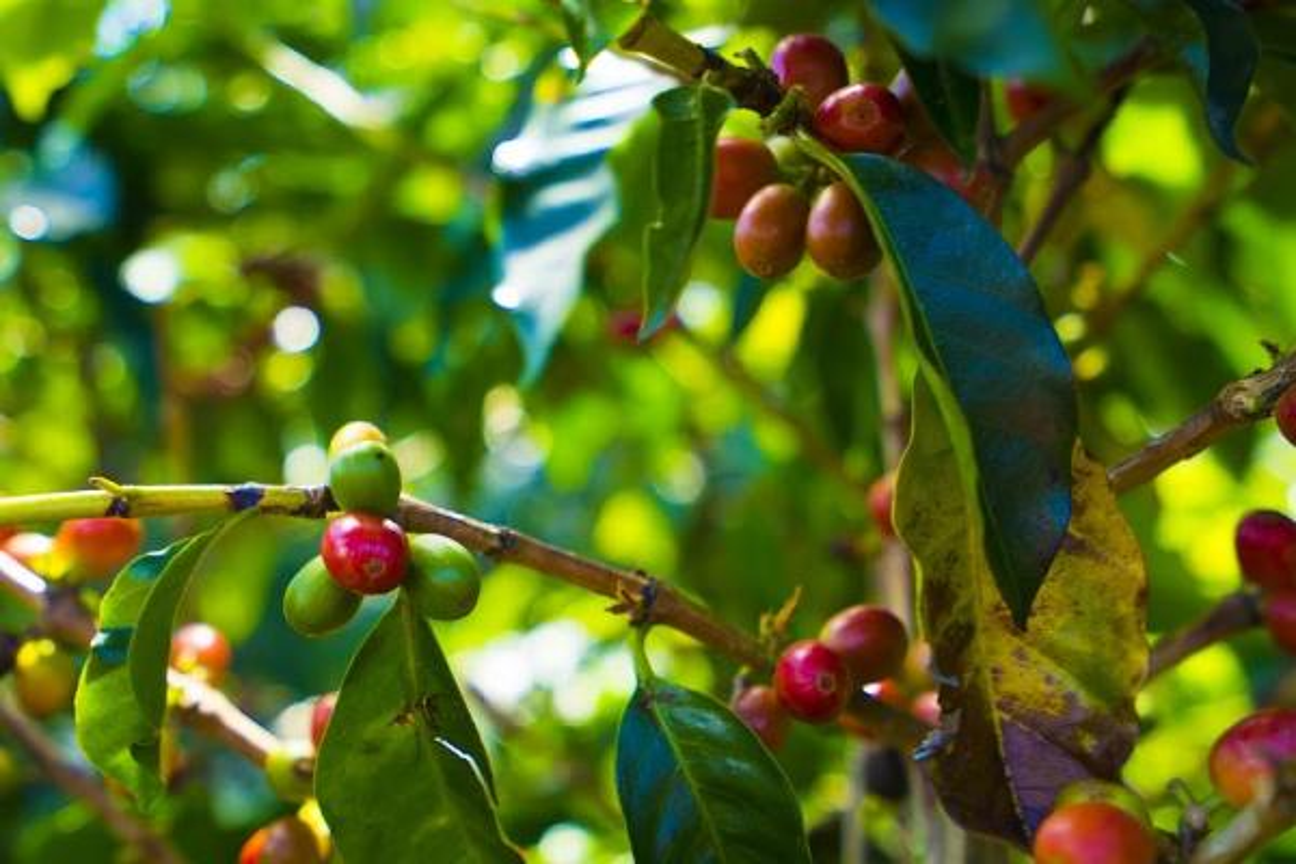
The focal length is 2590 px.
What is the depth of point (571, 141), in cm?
54.2
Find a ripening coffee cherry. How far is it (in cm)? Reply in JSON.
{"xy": [841, 234], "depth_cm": 40.9}
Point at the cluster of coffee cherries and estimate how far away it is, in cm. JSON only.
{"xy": [374, 545], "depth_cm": 39.3}
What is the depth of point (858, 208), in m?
0.41
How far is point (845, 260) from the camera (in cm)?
41.0
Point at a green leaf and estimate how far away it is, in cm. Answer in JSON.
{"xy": [979, 363], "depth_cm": 37.9}
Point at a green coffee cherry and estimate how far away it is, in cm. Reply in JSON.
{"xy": [441, 577], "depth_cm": 40.3}
